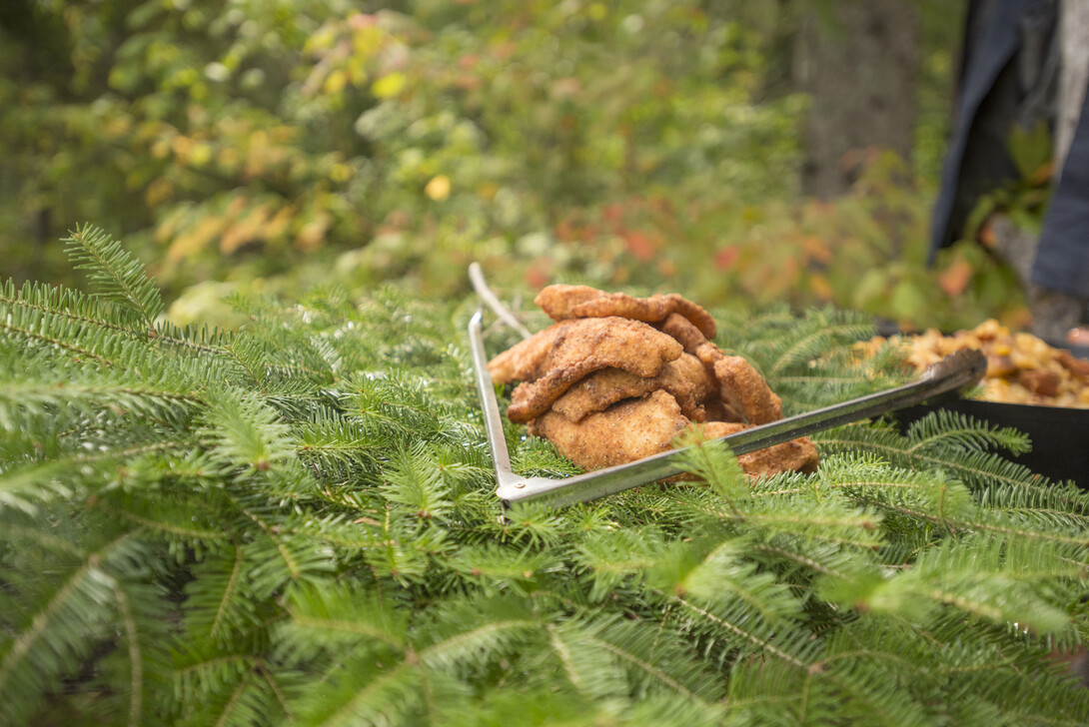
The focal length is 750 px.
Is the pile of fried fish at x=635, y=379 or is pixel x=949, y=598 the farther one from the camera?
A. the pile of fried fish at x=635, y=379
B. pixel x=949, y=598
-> A
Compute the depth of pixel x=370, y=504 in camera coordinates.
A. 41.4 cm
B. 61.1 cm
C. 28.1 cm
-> A
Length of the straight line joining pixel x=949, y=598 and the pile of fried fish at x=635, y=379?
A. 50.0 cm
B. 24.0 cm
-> B
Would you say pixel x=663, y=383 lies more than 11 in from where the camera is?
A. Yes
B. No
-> A
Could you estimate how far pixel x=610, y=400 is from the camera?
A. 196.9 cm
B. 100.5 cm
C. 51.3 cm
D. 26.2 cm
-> C
